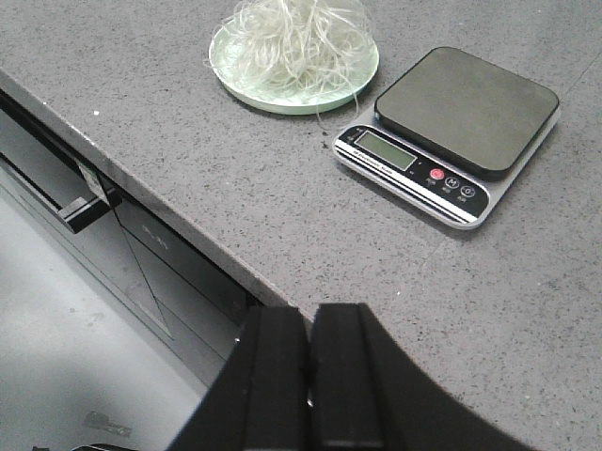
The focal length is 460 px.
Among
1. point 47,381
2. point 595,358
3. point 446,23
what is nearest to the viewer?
point 595,358

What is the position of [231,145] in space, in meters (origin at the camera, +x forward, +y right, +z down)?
(0.448, -0.064, -0.067)

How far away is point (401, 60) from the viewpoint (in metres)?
0.544

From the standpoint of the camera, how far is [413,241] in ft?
1.271

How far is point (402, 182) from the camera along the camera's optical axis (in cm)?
39.8

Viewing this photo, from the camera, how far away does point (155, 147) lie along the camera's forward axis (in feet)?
1.448

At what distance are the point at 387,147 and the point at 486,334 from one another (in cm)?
17.9

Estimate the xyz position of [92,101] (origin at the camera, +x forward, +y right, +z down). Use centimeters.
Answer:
(48.0, -21.1, -11.7)

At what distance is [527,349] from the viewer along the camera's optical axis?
0.334 metres

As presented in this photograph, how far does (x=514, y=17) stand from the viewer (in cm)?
61.4

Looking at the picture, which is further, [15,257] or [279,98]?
[15,257]

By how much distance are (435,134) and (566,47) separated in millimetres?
294

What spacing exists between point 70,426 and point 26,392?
0.497 feet

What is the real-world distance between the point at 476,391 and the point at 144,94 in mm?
412

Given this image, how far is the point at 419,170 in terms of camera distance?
0.407 m

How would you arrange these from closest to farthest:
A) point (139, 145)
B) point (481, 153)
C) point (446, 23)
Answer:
point (481, 153), point (139, 145), point (446, 23)

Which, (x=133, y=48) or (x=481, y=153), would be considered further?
(x=133, y=48)

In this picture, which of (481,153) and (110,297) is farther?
(110,297)

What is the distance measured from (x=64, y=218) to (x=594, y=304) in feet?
2.176

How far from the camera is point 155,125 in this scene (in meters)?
0.460

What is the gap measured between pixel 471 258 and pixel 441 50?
0.785ft

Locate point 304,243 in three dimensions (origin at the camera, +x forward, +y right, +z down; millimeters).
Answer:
(381, 5, 24)

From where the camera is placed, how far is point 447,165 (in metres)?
0.410
